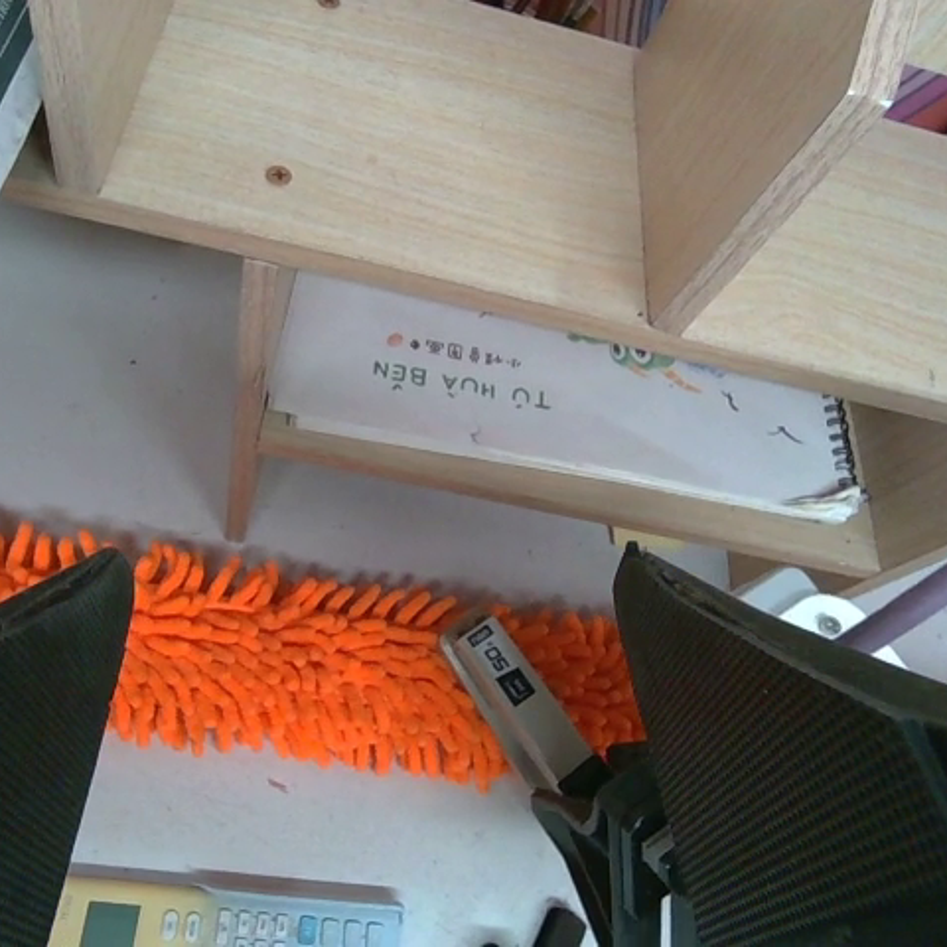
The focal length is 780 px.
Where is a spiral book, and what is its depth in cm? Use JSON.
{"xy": [559, 395], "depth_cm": 36.6}
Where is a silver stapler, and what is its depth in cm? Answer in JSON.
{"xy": [509, 691], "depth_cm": 37.3}
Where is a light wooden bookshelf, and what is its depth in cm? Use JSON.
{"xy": [401, 139], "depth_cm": 26.2}
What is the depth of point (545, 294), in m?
0.244
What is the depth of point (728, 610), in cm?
10.8
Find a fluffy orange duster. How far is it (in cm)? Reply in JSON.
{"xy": [243, 642], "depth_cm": 39.2}
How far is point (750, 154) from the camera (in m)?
0.208
